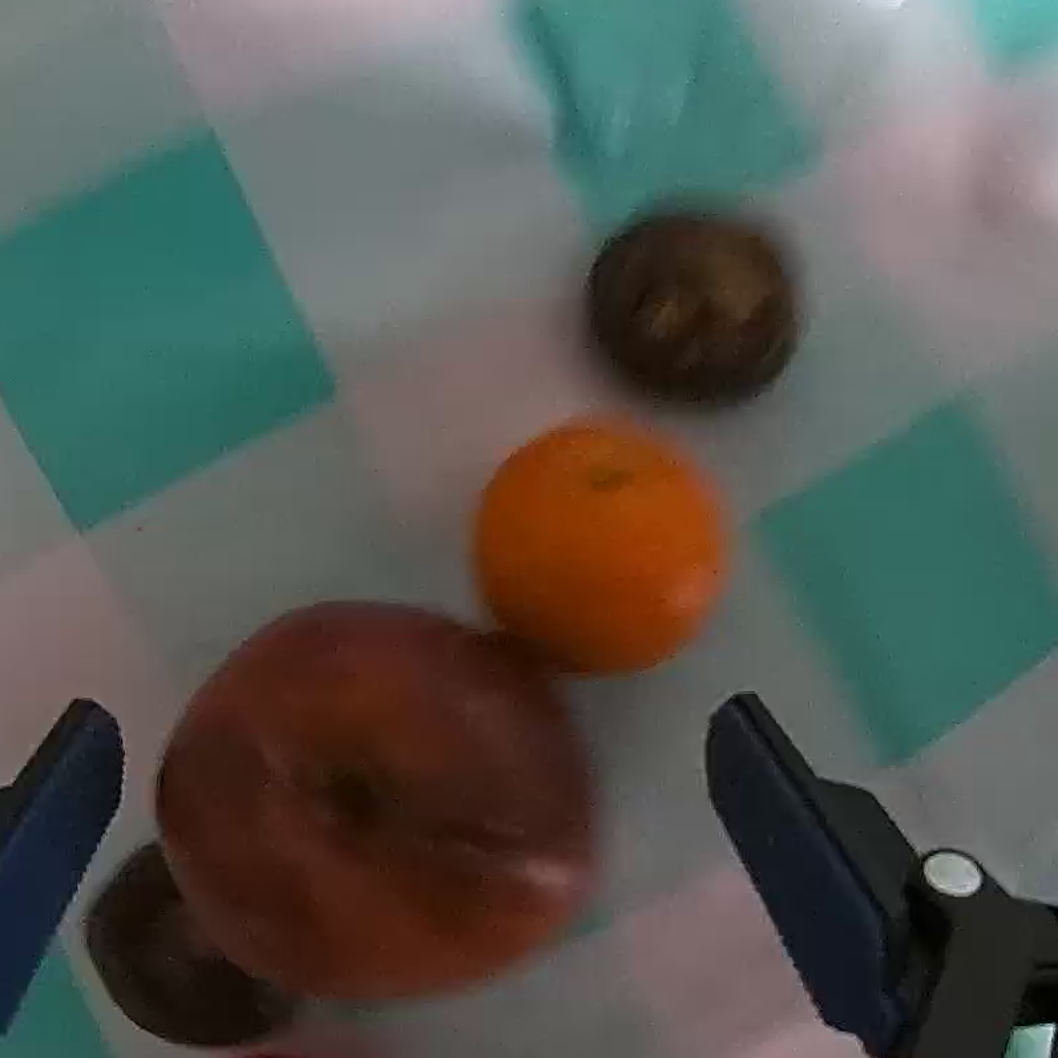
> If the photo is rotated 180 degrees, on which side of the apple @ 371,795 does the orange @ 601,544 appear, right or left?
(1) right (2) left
2
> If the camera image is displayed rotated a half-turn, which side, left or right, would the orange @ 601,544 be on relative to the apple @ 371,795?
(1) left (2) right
1
